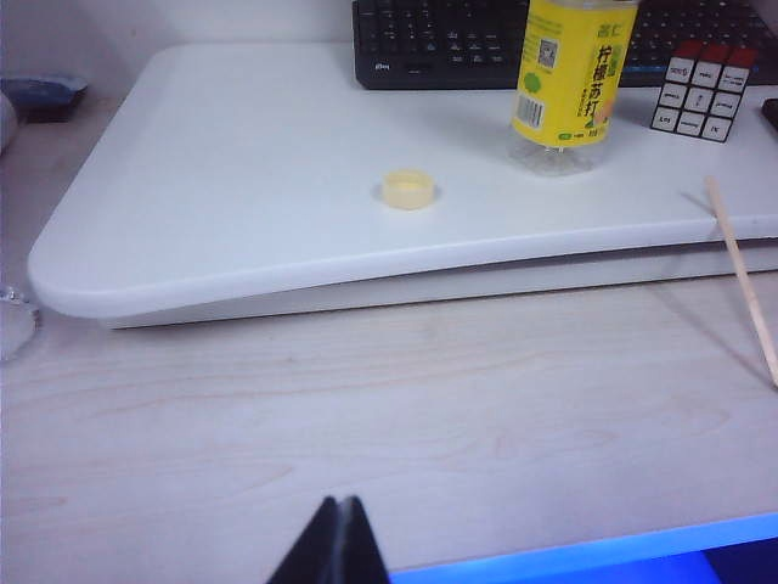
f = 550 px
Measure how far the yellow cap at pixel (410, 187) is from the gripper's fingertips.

192 millimeters

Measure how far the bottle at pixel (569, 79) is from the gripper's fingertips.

276 millimeters

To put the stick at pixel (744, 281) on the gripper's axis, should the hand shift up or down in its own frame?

up

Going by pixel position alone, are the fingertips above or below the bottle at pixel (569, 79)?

below

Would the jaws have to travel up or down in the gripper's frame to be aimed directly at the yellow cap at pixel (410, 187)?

up

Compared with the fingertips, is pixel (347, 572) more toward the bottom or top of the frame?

bottom

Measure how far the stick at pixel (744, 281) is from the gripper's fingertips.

263 millimeters

